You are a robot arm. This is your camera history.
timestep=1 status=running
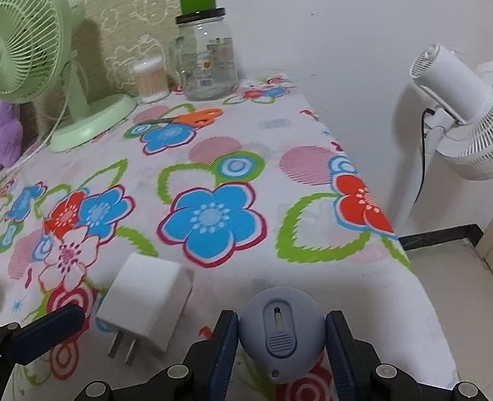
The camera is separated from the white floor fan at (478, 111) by 359 millimetres.
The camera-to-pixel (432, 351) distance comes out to 106 millimetres.
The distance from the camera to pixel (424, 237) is 937 millimetres.
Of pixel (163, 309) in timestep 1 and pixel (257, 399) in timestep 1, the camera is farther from pixel (163, 309) in timestep 1.
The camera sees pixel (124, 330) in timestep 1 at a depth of 121 millimetres.
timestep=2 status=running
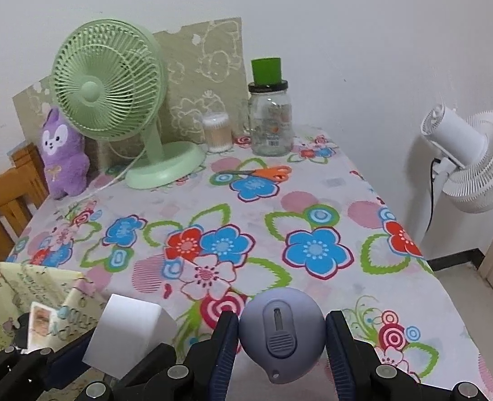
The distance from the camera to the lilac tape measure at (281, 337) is 103 millimetres.
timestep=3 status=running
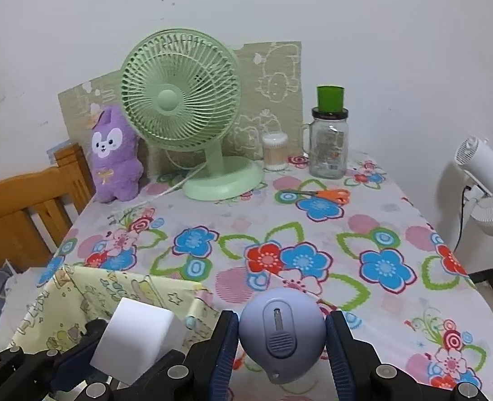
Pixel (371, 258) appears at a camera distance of 347 millimetres.
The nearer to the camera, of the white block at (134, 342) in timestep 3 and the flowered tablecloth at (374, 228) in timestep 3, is the white block.
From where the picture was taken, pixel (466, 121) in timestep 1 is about 393 millimetres away.
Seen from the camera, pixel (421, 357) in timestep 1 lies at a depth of 105 millimetres.
